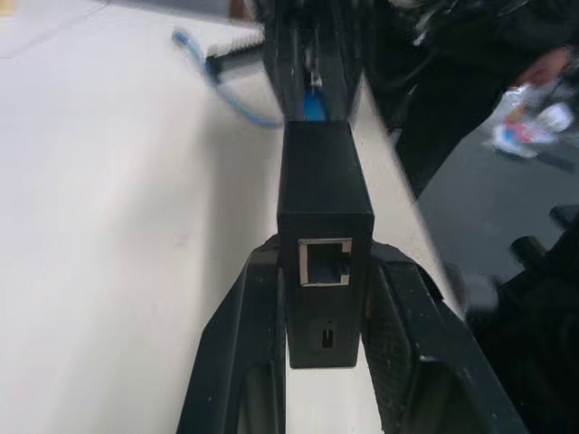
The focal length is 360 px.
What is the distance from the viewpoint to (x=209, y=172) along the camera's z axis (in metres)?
0.255

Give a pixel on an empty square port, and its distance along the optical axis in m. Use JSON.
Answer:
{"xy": [325, 260], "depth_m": 0.076}

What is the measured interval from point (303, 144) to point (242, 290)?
44 mm

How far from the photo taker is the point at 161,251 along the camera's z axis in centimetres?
19.7

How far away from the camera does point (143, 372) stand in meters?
0.149

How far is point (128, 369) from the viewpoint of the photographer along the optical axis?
0.149 meters

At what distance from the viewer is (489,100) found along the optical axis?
2.710 feet

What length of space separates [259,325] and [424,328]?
0.094 ft

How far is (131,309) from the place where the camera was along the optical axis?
0.170m

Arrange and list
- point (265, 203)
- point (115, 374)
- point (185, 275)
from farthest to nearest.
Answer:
point (265, 203) → point (185, 275) → point (115, 374)

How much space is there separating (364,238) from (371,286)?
0.47 inches

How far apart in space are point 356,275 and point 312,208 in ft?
0.057

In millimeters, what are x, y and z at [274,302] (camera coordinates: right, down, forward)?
(-3, 16, 68)

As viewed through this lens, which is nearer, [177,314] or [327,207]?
[327,207]

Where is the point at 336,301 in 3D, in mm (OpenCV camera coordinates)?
(11, 19, 81)

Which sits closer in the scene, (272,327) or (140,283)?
(272,327)

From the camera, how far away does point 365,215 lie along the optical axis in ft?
0.236

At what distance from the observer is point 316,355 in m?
0.093
